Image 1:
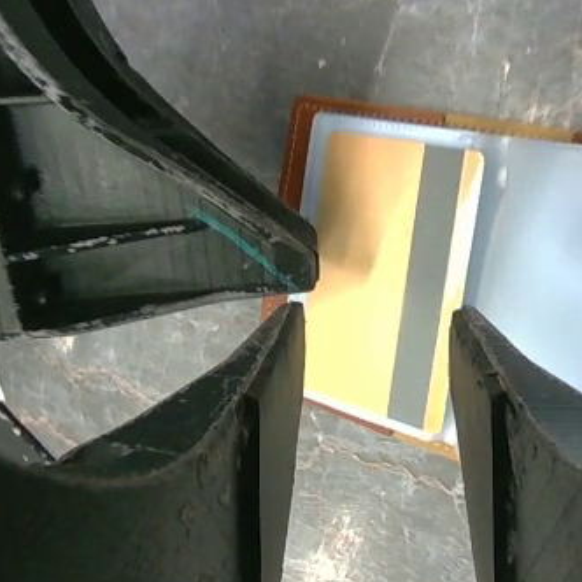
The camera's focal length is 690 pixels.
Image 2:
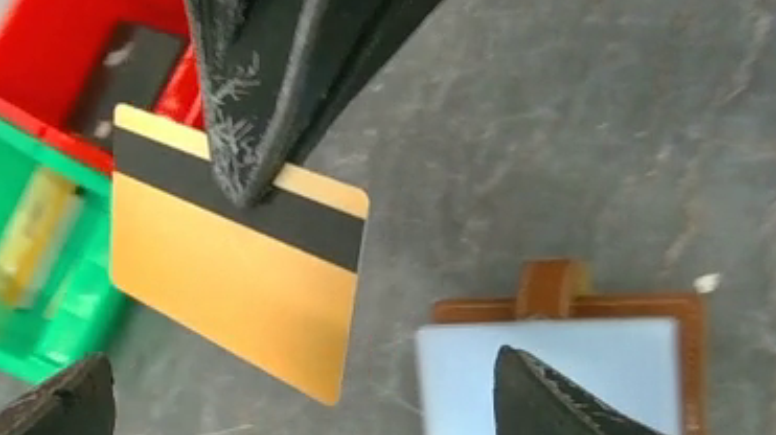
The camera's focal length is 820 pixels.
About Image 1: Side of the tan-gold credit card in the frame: right.
